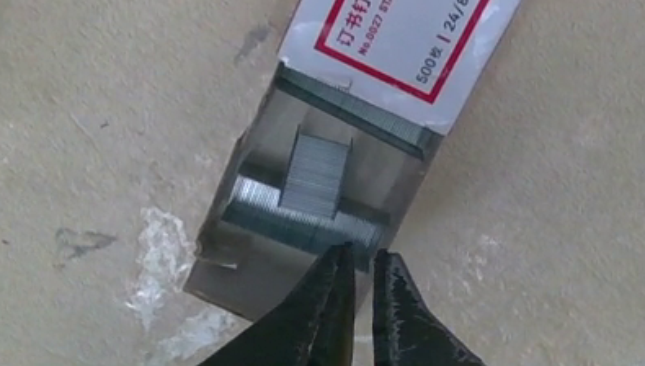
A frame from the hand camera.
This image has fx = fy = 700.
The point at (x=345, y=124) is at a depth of 148mm.
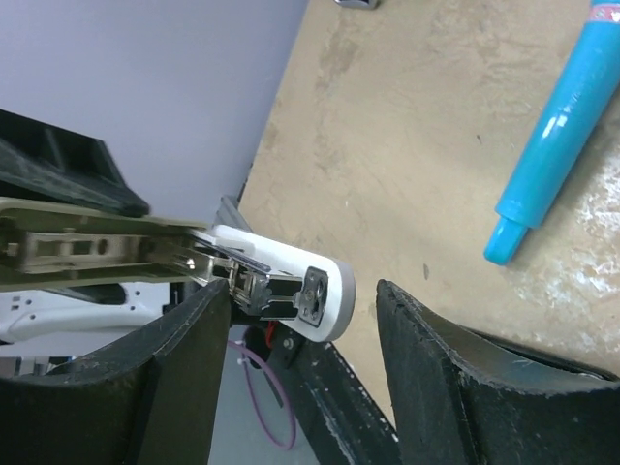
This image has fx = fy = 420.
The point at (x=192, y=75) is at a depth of 675mm.
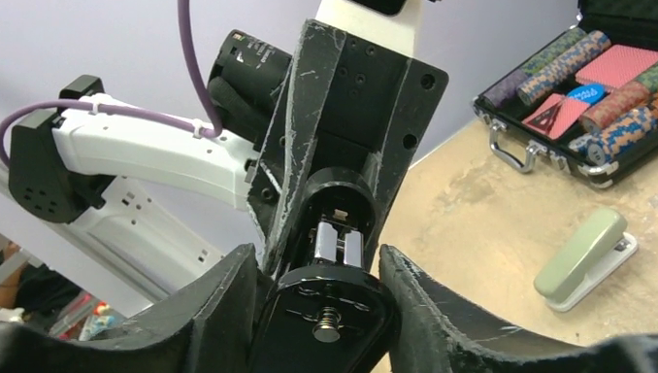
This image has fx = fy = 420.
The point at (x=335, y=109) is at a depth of 225mm.
